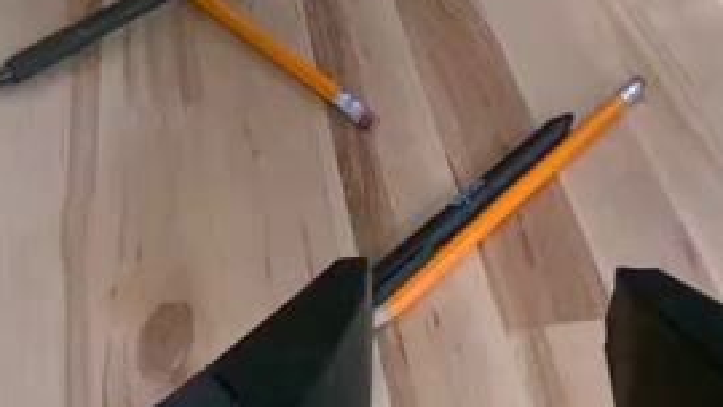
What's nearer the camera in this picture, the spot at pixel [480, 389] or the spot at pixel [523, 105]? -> The spot at pixel [480, 389] is nearer the lens.
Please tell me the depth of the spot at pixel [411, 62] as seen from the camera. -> I'd estimate 37.7 cm.
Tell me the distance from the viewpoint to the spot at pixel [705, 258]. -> It's about 32.5 cm away.
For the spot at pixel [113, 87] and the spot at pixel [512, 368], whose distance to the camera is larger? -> the spot at pixel [113, 87]
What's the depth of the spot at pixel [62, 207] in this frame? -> Depth: 30.5 cm.
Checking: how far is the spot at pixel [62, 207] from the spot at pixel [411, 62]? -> Roughly 15.7 cm in a straight line.
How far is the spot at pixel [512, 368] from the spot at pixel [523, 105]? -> The distance is about 12.9 cm.
